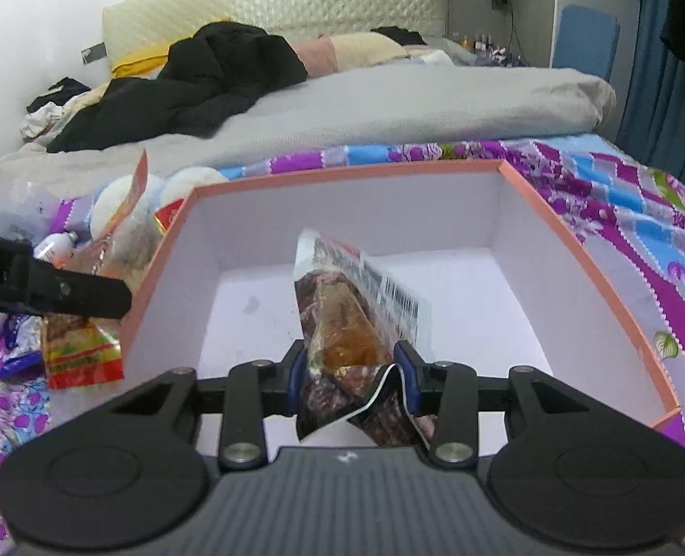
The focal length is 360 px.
**Question:** Would you say the surface at column 299, row 52 sits under 43 cm away from the camera? Return a boolean.
**Answer:** False

**Question:** For the log: distance between the surface at column 170, row 540 and the surface at column 579, row 376 (centimeters)? Number only.
**Answer:** 29.9

**Question:** I'm trying to tell which is farther from the camera, the surface at column 401, row 7 or the surface at column 167, row 422.
**Answer:** surface at column 401, row 7

**Question:** Find the distance between the surface at column 170, row 540 and the camera. (in centimeters) Number only.
**Answer:** 3.6

**Question:** From where this photo was taken, how far away is the surface at column 111, row 446 (centimeters)? Number only.
**Answer:** 5.2

**Question:** What's the depth to the surface at column 140, row 267 (centimeters)? Number only.
**Answer:** 36.1

